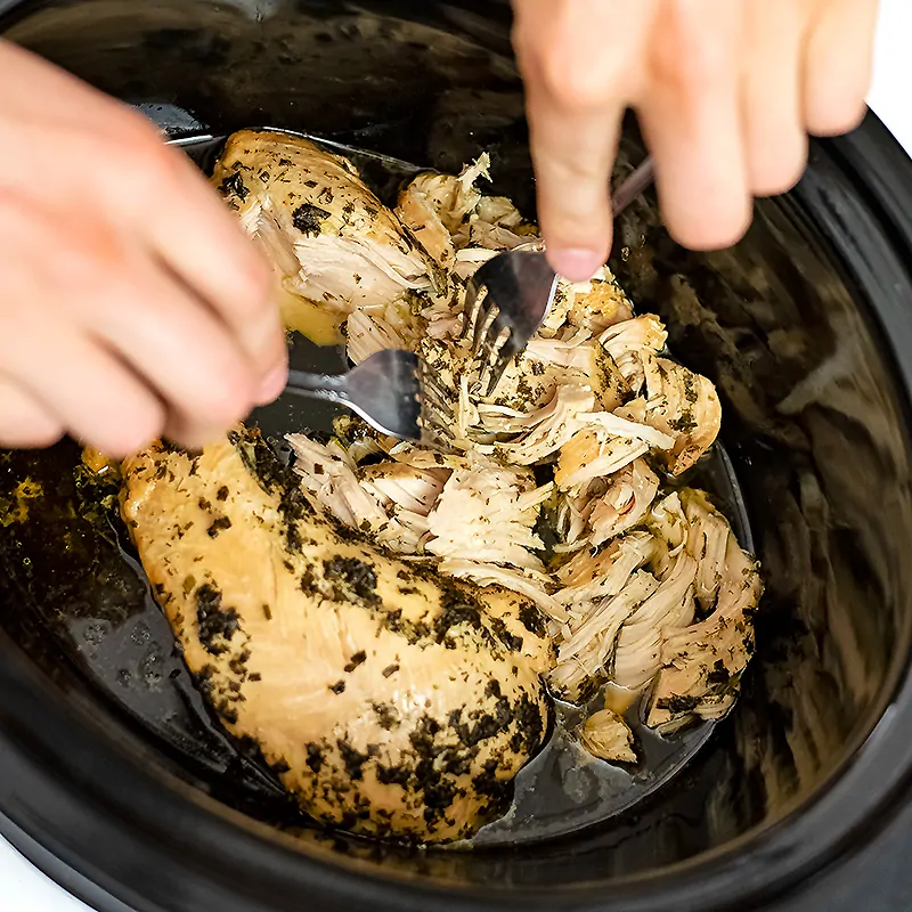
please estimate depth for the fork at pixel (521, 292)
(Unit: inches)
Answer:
approximately 16.1 inches
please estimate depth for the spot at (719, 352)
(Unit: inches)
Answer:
approximately 17.6 inches
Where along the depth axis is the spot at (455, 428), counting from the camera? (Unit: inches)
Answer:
approximately 16.9 inches
